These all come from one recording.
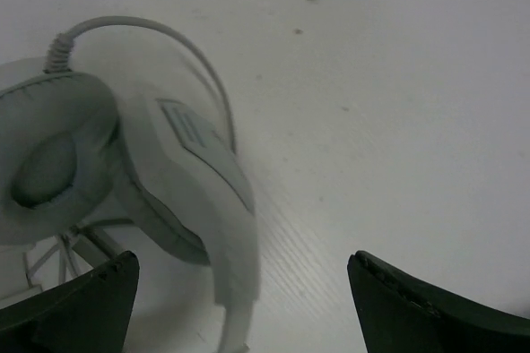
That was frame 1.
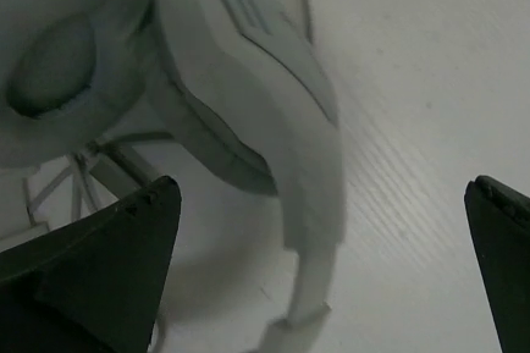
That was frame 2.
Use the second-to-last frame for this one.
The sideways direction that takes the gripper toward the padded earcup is left.
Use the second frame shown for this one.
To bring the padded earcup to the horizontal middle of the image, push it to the right.
